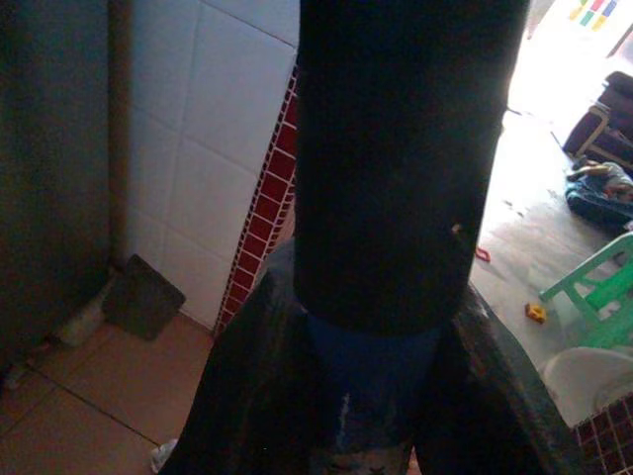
Operator: Depth reading at point 105,233?
Robot: Approximately 83.7 cm.
Operator: Can you tell me whether point 163,198 or point 436,387 is closer to the camera?
Robot: Point 436,387, I think.
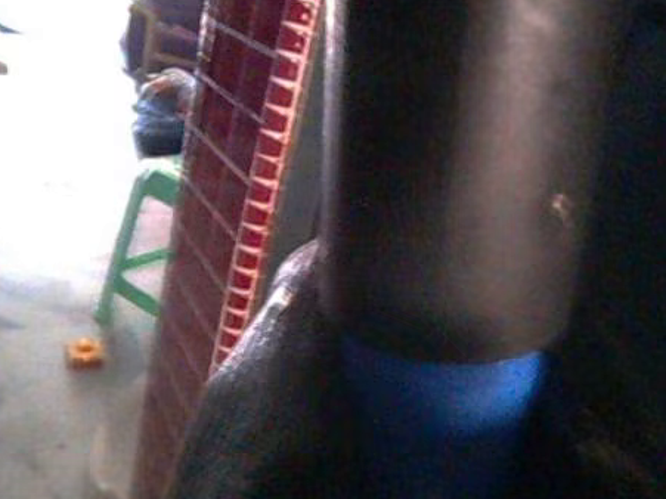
Operator: Depth reading at point 214,202?
Robot: Approximately 50.9 cm.
Operator: Can you tell me whether point 250,163 or point 201,78 is closer to the camera?
Robot: Point 250,163, I think.
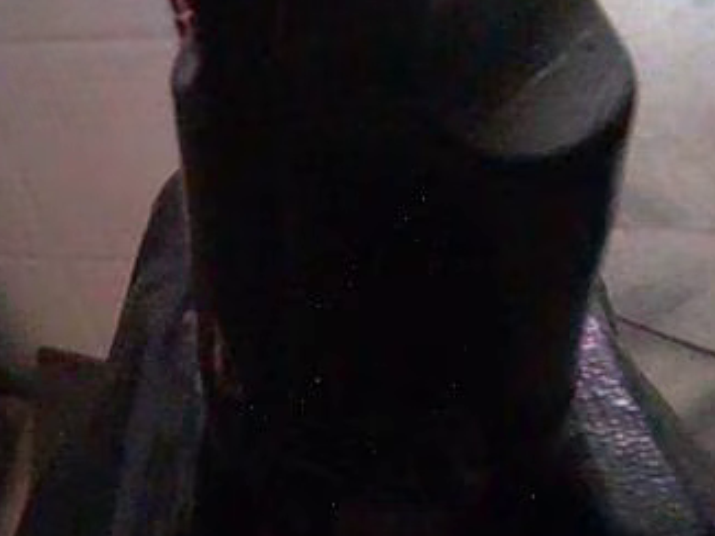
Operator: Depth reading at point 533,510?
Robot: Approximately 6.6 cm.
Operator: Can you tell me whether point 60,258 or point 707,466 is closer to the camera?
Robot: Point 707,466, I think.
